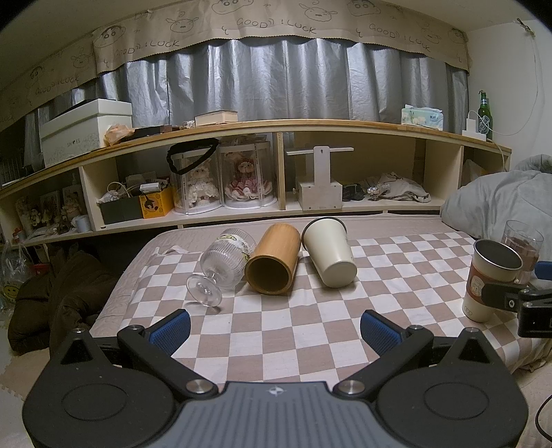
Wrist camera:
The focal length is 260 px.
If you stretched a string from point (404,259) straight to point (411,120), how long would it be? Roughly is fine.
28 inches.
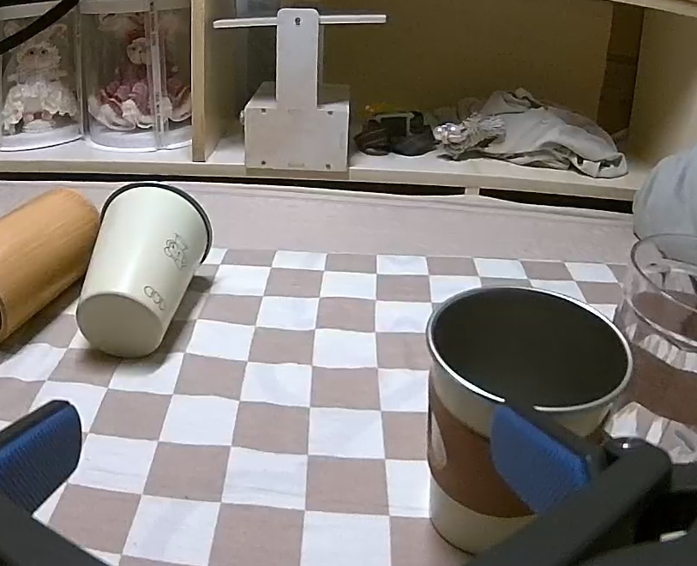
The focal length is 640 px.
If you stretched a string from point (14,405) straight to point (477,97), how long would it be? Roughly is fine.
34 inches.
